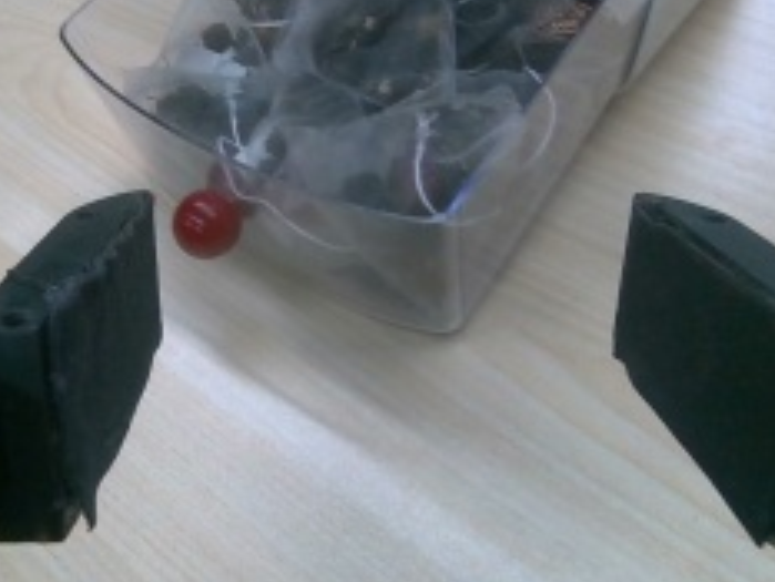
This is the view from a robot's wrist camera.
<question>How wide is the small glossy red ball where the fingers would close on it? A rough figure will do.</question>
<answer>Side to side, the width of the small glossy red ball is about 17 millimeters.</answer>
